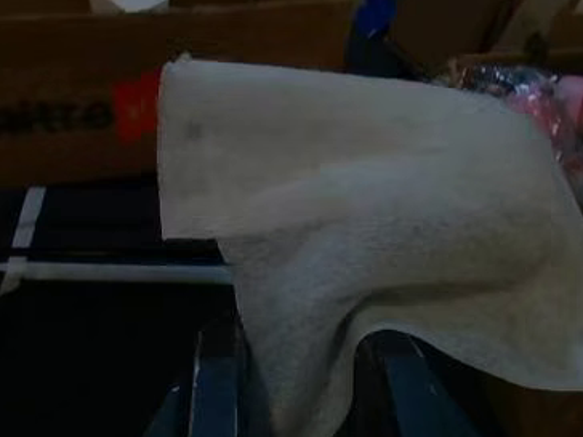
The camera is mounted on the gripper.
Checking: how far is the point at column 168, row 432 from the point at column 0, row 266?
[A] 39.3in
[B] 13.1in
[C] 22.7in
A
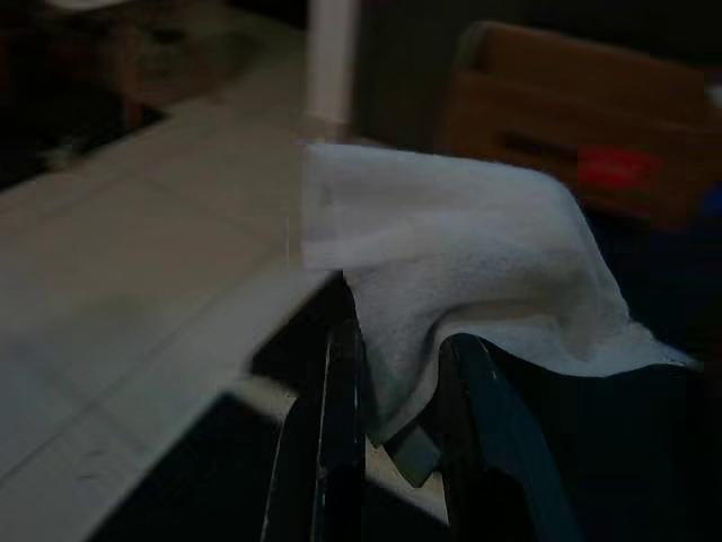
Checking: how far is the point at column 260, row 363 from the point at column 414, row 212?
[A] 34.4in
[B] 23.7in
A
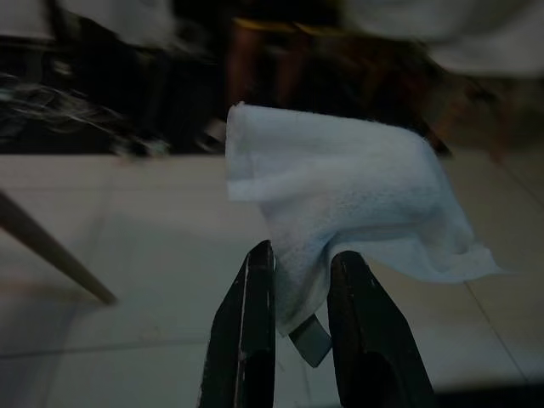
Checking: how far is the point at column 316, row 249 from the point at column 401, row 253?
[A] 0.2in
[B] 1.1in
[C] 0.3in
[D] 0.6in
B
